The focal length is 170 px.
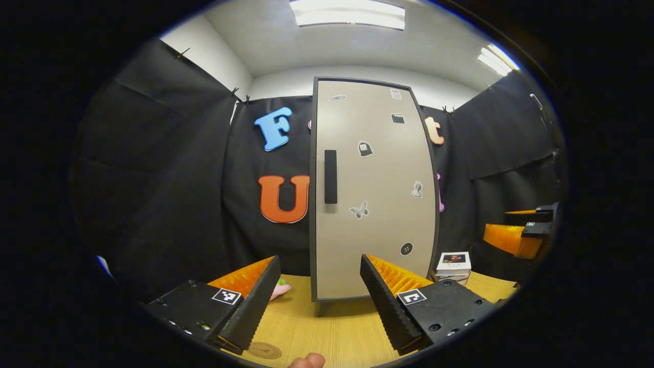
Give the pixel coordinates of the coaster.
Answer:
[264,350]

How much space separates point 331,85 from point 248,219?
860 mm

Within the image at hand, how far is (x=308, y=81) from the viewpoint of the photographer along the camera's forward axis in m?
1.446

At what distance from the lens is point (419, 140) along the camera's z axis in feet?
1.481

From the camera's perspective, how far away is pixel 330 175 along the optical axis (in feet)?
1.397

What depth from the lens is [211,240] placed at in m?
0.704

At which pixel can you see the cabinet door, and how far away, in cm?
(375, 194), 42.9 cm

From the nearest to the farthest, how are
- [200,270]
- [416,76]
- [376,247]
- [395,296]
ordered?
[395,296] → [376,247] → [200,270] → [416,76]

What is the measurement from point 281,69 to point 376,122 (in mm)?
1931

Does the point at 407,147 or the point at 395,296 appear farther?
the point at 407,147

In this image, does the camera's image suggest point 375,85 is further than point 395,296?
Yes

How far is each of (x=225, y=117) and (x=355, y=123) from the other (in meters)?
0.905

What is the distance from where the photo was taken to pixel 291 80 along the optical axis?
1.469 metres

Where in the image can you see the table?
(337, 332)

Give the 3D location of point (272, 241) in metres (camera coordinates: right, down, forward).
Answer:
(-0.299, 0.357, 0.828)

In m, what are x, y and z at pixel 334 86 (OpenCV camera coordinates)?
(0.033, -0.401, 0.485)

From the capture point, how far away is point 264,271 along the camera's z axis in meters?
0.109

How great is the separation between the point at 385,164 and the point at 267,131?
830 mm

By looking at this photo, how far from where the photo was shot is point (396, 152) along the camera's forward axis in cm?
44.6

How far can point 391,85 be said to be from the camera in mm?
488
